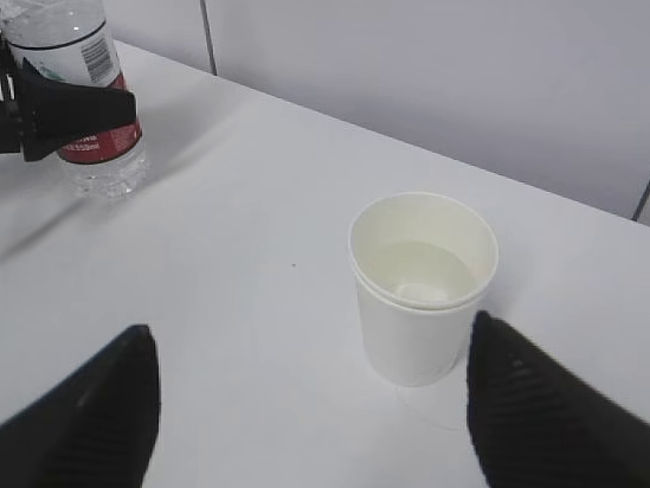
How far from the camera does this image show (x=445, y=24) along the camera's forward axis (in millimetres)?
438

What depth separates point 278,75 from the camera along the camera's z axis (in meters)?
0.560

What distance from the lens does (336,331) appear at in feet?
1.183

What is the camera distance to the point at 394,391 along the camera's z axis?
33.0 cm

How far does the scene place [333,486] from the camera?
29.6 cm

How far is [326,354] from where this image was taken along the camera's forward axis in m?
0.349

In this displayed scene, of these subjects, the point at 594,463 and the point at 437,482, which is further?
the point at 437,482

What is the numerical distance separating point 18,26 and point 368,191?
0.845ft

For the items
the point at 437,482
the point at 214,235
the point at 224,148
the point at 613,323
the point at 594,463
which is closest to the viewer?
the point at 594,463

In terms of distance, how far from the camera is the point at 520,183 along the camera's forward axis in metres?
0.451

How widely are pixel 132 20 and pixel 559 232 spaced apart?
0.484m

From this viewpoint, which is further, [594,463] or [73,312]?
[73,312]

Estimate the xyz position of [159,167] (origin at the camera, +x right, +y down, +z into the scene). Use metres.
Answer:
(-0.138, -0.064, 0.481)

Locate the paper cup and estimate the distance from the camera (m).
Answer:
[424,284], 0.355 m

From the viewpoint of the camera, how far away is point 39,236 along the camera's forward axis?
429mm

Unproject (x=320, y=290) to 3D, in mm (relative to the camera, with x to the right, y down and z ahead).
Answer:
(-3, 31, 383)

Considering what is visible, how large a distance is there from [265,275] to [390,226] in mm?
114

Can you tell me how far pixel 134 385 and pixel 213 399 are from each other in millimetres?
238
